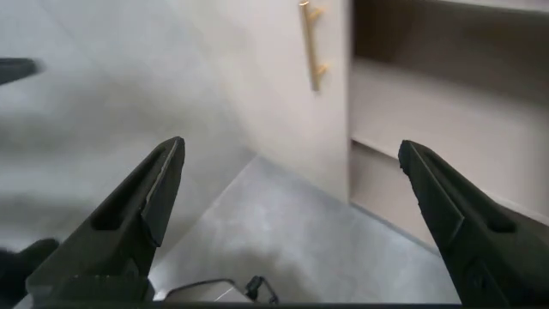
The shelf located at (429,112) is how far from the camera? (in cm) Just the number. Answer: 57.2
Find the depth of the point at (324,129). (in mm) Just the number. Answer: 574
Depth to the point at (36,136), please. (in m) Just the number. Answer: 0.530
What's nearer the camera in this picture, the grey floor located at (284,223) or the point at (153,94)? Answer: point at (153,94)
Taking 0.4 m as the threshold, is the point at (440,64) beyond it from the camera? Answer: yes
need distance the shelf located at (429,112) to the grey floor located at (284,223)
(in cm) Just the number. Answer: 54.9
